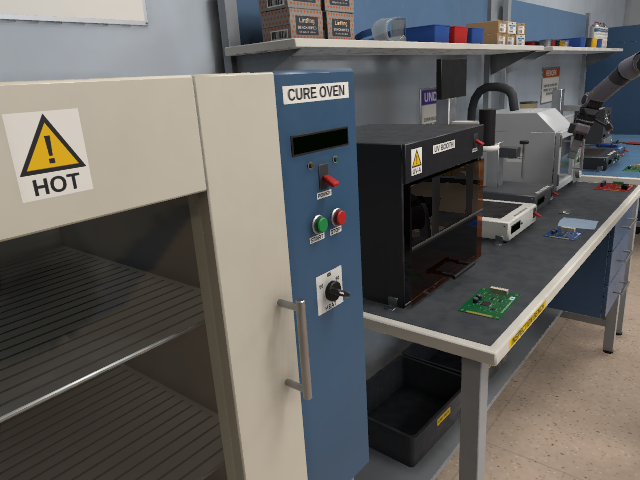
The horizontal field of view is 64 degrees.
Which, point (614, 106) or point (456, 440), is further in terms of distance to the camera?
point (614, 106)

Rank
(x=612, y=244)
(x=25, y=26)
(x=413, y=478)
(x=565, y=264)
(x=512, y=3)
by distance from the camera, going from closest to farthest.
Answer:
1. (x=25, y=26)
2. (x=565, y=264)
3. (x=413, y=478)
4. (x=612, y=244)
5. (x=512, y=3)

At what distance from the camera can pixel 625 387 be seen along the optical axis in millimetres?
2317

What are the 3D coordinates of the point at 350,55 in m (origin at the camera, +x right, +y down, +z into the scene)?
(0.106, -0.644, 1.790)

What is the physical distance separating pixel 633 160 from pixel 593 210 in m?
1.251

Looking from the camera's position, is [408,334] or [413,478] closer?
[408,334]

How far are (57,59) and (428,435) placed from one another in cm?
149.0

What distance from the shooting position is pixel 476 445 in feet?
3.771

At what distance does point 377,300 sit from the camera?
4.261 feet

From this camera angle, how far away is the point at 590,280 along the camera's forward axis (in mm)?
2161

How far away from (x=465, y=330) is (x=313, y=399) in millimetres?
480

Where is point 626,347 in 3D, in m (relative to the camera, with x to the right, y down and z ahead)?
(1.578, 0.554, 2.641)

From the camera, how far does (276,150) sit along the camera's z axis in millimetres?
632

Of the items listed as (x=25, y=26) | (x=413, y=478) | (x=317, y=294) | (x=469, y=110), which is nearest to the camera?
(x=317, y=294)

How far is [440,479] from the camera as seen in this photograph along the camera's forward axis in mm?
1860

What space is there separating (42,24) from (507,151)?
5.547 ft

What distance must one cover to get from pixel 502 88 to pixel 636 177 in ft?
2.726

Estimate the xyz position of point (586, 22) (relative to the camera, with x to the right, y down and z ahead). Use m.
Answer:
(2.047, -1.670, 3.938)

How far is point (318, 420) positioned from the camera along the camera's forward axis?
80.6cm

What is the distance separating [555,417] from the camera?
84.61 inches

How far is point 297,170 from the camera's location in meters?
0.685

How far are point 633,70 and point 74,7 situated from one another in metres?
1.657
